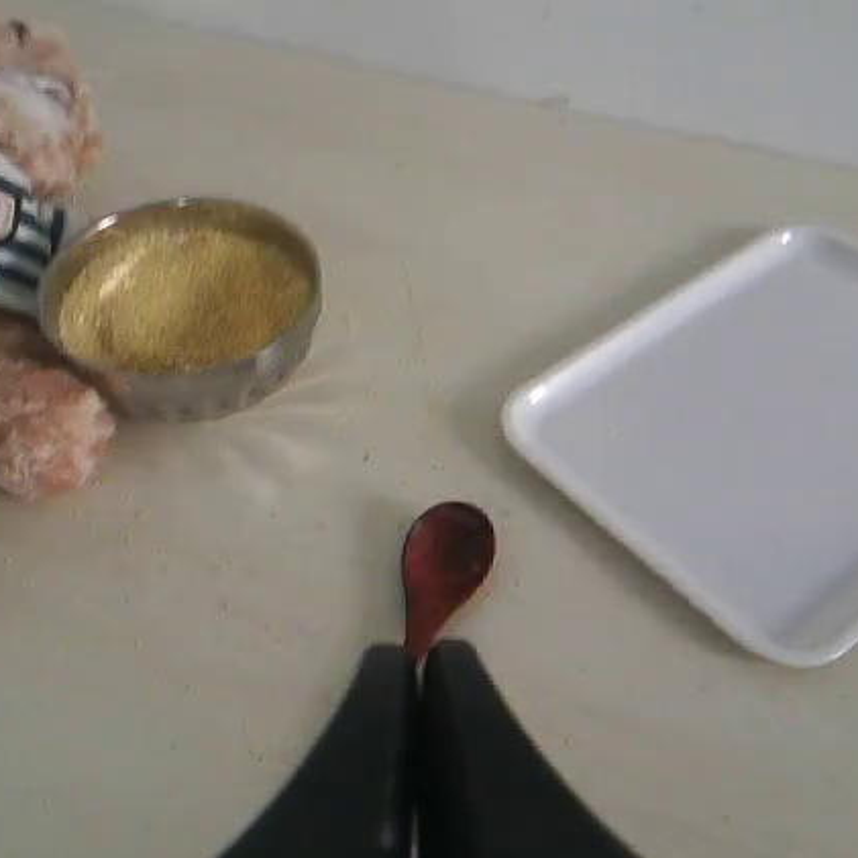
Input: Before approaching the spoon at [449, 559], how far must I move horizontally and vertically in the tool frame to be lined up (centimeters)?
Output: Move the gripper 1.6 cm right and 13.6 cm down.
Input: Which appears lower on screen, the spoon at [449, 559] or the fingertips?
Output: In the photo, the fingertips appear lower than the spoon at [449, 559].
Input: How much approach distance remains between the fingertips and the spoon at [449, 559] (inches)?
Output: The spoon at [449, 559] is 12.1 in ahead.
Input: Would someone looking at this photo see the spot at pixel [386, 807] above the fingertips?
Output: No.
